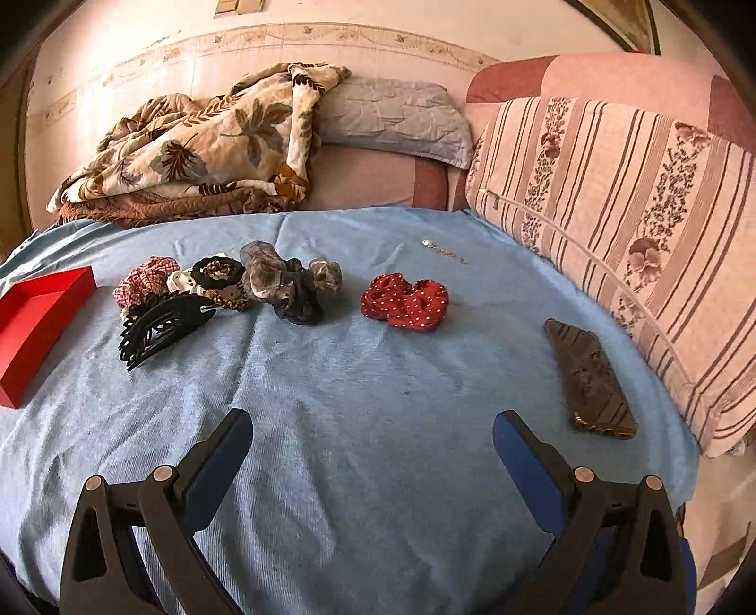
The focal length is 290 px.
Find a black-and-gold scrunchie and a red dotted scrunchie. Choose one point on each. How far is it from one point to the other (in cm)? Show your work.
Black-and-gold scrunchie: at (218, 271), depth ≈ 25.8 cm
Red dotted scrunchie: at (407, 302), depth ≈ 24.6 cm
Offset across the image ≈ 18.8 cm
Depth offset = 25.8 − 24.6 = 1.2 cm
Total distance = √(offset across the image² + depth offset²) = √(18.8² + 1.2²) = 18.8 cm
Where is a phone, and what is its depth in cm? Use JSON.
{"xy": [588, 379], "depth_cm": 21.9}
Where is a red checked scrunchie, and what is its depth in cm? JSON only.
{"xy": [142, 281], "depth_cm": 24.1}
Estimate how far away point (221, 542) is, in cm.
10.4
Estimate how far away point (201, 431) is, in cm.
15.6
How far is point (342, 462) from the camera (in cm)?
15.8
